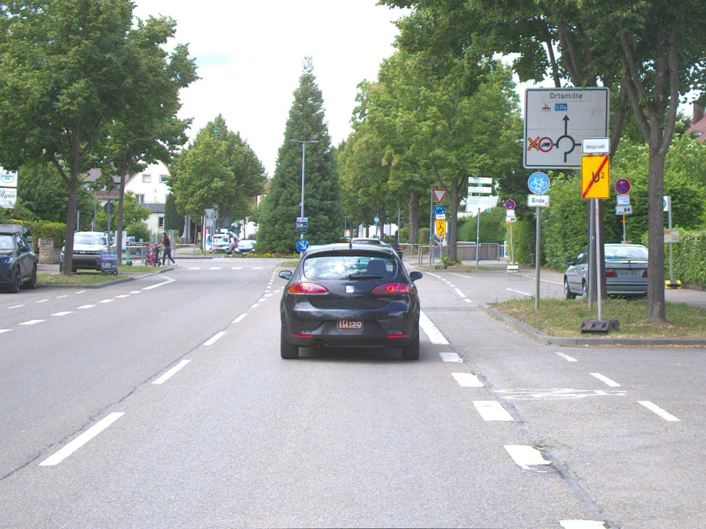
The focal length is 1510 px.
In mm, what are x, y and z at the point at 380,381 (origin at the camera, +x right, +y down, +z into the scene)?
(294, 1241, 16090)

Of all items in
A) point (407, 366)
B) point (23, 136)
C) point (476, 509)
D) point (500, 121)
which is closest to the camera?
point (476, 509)

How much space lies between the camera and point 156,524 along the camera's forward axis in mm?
8025

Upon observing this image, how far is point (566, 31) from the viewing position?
101 feet

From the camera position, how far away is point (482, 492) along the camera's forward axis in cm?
909

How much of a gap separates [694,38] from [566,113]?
5504 millimetres

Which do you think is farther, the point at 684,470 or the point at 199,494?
the point at 684,470

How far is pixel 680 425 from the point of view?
12.5 meters

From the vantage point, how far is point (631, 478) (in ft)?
31.8

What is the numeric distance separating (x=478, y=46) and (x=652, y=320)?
932 centimetres

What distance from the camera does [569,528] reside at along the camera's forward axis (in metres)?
7.90

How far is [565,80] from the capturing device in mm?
30852

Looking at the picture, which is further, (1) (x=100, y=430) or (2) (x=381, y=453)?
(1) (x=100, y=430)

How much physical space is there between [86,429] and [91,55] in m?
36.5

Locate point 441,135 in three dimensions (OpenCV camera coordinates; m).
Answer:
(3.77, -5.43, 64.14)

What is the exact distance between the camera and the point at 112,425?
12111 mm

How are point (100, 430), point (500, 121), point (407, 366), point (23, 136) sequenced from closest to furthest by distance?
point (100, 430), point (407, 366), point (23, 136), point (500, 121)

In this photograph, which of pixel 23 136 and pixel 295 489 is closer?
pixel 295 489

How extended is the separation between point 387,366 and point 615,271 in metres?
12.9

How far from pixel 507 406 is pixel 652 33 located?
1159 centimetres

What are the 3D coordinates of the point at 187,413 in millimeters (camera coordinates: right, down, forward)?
(-1427, 1272, 13038)

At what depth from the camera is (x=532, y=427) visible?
40.4 feet

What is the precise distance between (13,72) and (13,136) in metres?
2.27
